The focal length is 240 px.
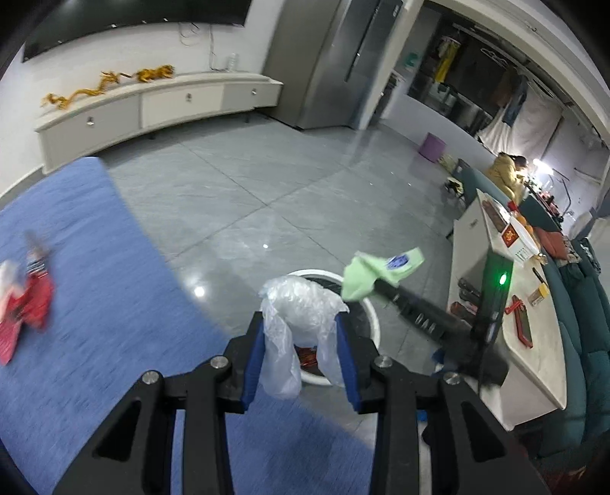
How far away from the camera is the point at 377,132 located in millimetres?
2721

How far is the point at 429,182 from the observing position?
6.834ft

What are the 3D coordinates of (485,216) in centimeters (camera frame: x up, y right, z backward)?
(18.3, 83.5, -81.3)

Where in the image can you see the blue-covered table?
(95, 304)

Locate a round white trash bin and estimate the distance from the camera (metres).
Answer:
[372,315], 0.486 metres

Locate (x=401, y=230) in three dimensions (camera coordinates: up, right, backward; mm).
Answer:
(155, 579, -1268)

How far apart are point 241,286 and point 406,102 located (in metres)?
3.909

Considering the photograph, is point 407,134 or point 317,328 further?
point 407,134

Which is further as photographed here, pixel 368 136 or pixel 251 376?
pixel 368 136

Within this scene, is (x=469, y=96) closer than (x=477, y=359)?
No

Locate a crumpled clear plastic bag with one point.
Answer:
(295, 304)

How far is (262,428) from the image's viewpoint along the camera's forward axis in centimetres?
13.5

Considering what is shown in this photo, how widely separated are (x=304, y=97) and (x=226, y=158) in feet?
3.056

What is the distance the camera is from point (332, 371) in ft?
0.376

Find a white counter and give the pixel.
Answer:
(508,304)

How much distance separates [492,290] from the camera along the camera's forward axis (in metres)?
0.150

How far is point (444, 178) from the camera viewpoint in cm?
250.5

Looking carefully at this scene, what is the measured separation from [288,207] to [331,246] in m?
0.279

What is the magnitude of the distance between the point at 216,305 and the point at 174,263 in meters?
0.223

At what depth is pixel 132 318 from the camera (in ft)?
0.504

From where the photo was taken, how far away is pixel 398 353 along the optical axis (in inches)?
29.27
